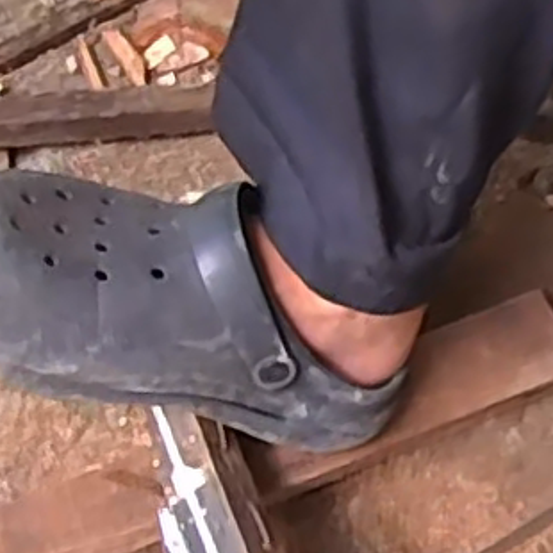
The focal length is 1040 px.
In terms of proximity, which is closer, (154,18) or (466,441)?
(466,441)

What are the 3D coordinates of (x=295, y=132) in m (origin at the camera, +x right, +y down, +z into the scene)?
(0.008, -0.068, 0.500)

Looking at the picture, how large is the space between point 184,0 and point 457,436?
1.199 feet

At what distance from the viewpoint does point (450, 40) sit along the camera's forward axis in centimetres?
42.6

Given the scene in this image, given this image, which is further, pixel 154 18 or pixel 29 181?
pixel 154 18

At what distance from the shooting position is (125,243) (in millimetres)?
504

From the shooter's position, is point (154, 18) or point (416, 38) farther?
point (154, 18)

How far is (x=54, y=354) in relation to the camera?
481 mm

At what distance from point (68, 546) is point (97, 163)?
10.87 inches

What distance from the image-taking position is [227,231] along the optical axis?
502 mm

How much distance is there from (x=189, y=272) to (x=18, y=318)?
8.4cm

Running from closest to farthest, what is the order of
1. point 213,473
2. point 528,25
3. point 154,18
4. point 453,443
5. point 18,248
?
point 528,25 < point 18,248 < point 213,473 < point 453,443 < point 154,18

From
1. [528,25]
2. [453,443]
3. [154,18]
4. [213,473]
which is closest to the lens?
[528,25]

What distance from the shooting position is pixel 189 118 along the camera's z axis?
706 mm

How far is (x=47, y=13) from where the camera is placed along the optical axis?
761mm

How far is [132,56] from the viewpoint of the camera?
2.436ft

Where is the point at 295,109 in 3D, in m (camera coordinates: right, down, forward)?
(0.008, -0.078, 0.497)

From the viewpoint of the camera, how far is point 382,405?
1.841ft

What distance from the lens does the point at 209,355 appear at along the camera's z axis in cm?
50.4

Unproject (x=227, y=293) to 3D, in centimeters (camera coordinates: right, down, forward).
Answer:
(-2.4, 0.8, 49.5)

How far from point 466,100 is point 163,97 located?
308 millimetres

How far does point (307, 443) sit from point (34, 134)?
291 mm

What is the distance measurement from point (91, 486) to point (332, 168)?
0.762 feet
